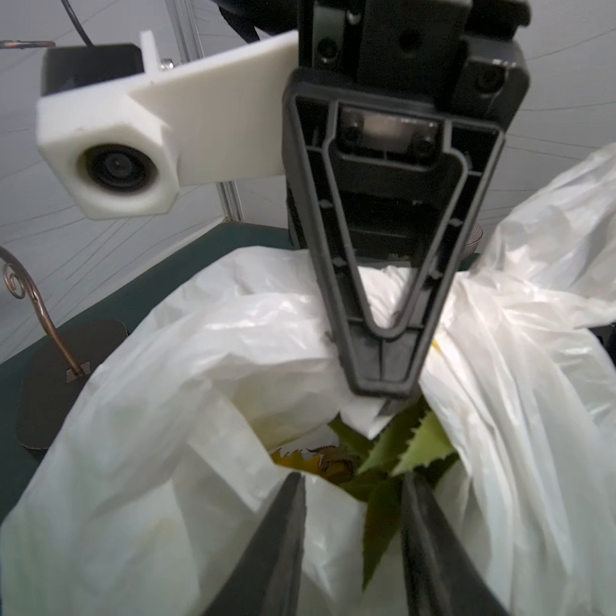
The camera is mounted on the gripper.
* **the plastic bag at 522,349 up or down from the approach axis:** up
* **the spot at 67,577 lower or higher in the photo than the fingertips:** lower
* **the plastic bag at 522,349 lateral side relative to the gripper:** right
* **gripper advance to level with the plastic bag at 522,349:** 0.014 metres
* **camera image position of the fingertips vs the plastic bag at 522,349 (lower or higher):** lower
